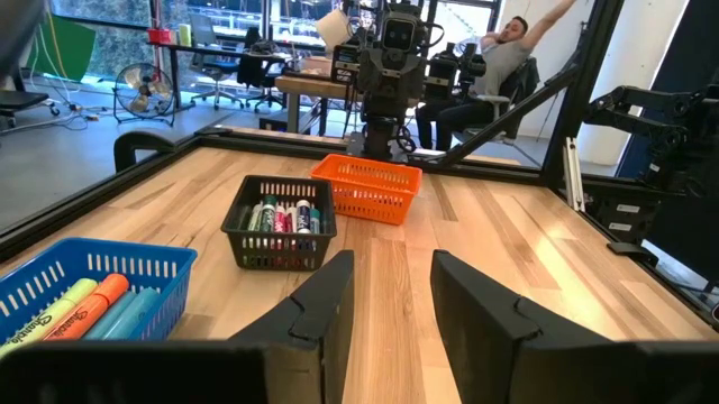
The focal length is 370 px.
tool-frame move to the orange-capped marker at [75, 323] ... 20.7 cm left, 10.5 cm down and 10.7 cm forward
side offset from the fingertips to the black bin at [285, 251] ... 8.9 cm left
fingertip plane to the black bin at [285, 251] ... 23.8 cm
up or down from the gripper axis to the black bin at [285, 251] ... down
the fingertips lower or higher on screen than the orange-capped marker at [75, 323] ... higher
